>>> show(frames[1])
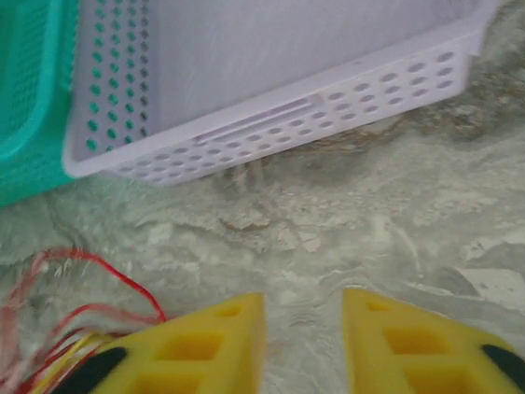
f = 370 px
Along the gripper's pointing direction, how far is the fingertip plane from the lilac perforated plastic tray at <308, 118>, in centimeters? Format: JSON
{"estimate_cm": 14.1}
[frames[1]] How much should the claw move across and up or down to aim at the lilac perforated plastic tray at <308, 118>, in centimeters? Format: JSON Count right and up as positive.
{"right_cm": 0.5, "up_cm": 0.7}
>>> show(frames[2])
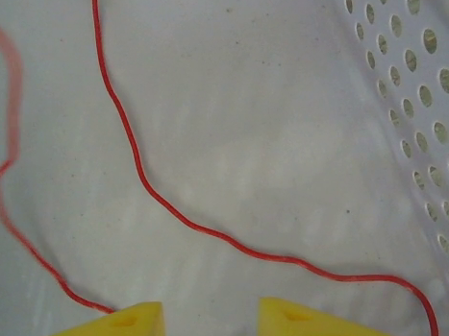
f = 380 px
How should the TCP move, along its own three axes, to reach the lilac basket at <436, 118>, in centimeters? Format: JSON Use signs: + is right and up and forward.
{"right_cm": 8.2, "up_cm": 3.3, "forward_cm": 6.1}
